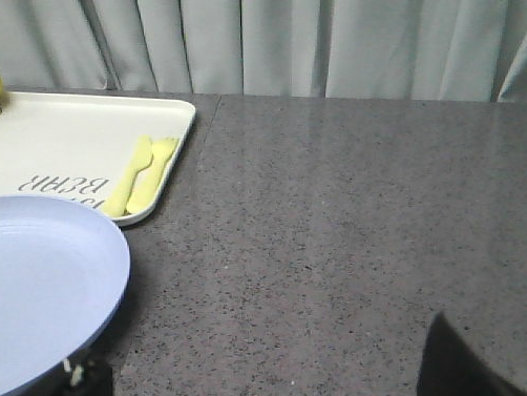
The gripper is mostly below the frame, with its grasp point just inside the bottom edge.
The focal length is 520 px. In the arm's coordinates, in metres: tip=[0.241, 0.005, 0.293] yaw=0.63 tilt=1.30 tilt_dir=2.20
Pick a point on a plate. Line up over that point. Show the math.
Plate: at (25, 273)
Where the gripper would land: below the image
Gap right in the image ≈ -0.191 m
Gap up in the image ≈ 0.248 m
Image right, in the arm's axes = (cos(yaw), sin(yaw)) = (cos(0.63), sin(0.63)) = (0.808, 0.589)
Image up, in the arm's axes = (-sin(yaw), cos(yaw)) = (-0.589, 0.808)
Move = gap right · image right + gap up · image up = -0.191 · (0.808, 0.589) + 0.248 · (-0.589, 0.808) = (-0.300, 0.088) m
Target = tip + move = (0.241, 0.005) + (-0.300, 0.088) = (-0.059, 0.093) m
Length of the move = √((-0.300)² + 0.088²) = 0.313 m
Lined up before moving (within 0.02 m)? 0.313 ≥ 0.02, so no
